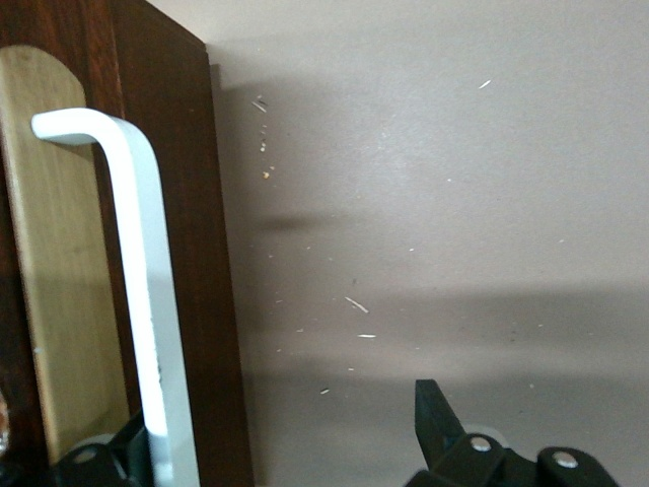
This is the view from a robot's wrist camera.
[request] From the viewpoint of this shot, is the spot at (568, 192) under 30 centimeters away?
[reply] Yes.
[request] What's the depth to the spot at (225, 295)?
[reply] About 26.2 centimeters.
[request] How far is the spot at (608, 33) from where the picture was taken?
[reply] About 19.9 centimeters.
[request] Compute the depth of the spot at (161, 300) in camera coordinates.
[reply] About 11.8 centimeters.
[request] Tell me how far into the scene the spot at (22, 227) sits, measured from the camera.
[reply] About 11.2 centimeters.
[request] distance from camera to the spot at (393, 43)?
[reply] About 22.9 centimeters.
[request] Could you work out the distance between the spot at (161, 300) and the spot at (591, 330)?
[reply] About 22.0 centimeters.
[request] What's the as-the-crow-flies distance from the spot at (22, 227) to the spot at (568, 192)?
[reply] About 24.1 centimeters.
